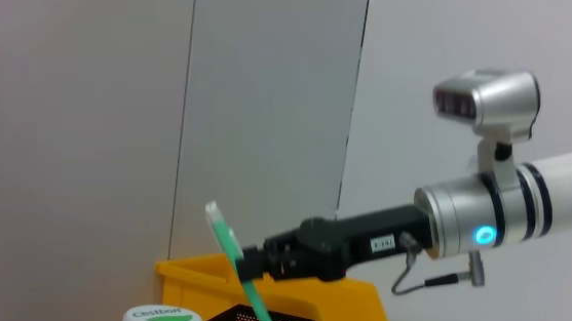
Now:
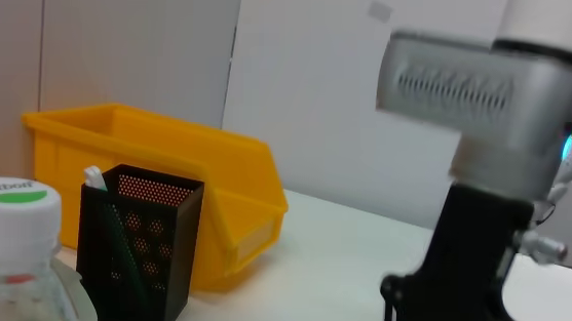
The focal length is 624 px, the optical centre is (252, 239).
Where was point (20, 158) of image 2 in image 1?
[150, 300]
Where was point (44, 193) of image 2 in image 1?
[190, 316]
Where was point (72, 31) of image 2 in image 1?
[199, 192]
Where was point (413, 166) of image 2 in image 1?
[527, 310]
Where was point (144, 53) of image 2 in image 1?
[259, 208]
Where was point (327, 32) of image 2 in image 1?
[428, 184]
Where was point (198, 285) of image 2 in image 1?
out of view
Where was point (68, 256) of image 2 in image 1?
out of view
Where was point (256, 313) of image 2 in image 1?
out of view
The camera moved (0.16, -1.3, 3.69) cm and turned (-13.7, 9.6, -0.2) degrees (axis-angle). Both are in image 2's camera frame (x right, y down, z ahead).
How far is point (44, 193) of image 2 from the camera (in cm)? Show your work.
Same point in image 1: (190, 316)
Lens distortion: small
Without the rotation = (190, 316) rotated by (13.7, -9.6, 0.2) degrees = (81, 165)
Shift in x = 81 − 44 = 37 px
Pixels from centre = 81 − 252 = -171 px
Depth = (focal length × move right − pixels from centre × move ahead) ÷ shift = (624 × 0.16 − (-171) × 3.69) ÷ 37 = (99.84 − (-630.99)) ÷ 37 = 730.83 ÷ 37 = 19.8 cm
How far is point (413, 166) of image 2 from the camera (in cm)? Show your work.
Same point in image 1: (527, 310)
Lens distortion: small
Without the rotation = (527, 310) rotated by (13.7, -9.6, 0.2) degrees = (410, 161)
Shift in y = 161 − 166 = -5 px, too small to triangulate
Estimated depth ≈ 88.3 cm
